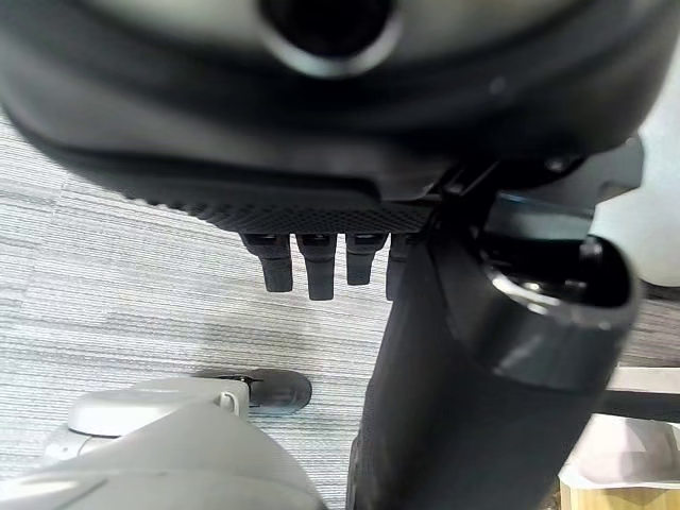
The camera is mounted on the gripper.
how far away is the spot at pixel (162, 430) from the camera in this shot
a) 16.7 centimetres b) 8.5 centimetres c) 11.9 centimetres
a
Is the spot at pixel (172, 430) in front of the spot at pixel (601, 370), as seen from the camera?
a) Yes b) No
b
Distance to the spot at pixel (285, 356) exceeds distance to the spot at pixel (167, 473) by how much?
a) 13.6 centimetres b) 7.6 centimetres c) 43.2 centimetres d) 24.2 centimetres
c
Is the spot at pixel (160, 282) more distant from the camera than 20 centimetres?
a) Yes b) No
a
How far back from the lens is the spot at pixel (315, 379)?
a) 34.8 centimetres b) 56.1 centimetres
b
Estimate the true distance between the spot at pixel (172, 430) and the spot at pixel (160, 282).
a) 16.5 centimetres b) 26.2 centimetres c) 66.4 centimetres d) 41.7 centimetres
d
